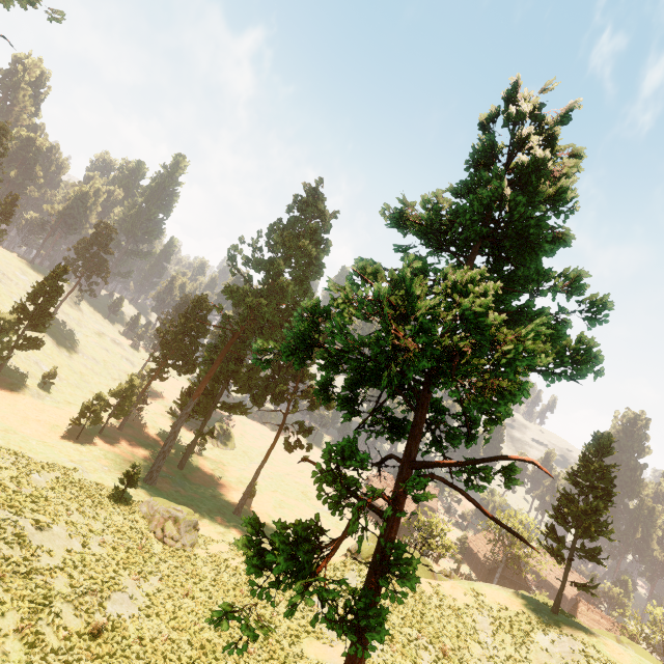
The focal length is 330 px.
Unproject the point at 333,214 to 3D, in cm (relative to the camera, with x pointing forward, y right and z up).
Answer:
(4359, 20, 1546)

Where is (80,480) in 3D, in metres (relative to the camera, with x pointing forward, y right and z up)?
(29.41, -22.28, -13.19)

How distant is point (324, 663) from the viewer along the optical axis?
62.0ft

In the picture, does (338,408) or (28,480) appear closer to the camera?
(338,408)

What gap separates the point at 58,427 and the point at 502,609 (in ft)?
168

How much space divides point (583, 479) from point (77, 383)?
75242 mm

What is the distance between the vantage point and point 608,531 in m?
28.3

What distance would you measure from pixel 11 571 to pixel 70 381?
5511cm

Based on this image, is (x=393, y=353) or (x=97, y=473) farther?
(x=97, y=473)

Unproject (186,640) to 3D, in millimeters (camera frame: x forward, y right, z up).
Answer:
(17516, -7690, -16284)

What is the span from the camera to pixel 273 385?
42375 millimetres

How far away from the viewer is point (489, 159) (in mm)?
12078

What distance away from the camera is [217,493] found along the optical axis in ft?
158

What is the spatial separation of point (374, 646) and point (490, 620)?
97.9ft

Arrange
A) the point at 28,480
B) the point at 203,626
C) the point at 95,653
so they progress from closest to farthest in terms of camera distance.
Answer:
the point at 95,653
the point at 203,626
the point at 28,480

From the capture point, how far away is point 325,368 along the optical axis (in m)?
10.7

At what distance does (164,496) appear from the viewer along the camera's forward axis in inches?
1489

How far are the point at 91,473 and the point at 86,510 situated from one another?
397 inches

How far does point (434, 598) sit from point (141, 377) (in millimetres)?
60074

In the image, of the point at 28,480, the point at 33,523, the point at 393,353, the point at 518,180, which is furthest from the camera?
the point at 28,480

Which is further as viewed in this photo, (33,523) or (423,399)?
(33,523)

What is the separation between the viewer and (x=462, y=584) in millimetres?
31125

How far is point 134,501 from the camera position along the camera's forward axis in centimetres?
3112
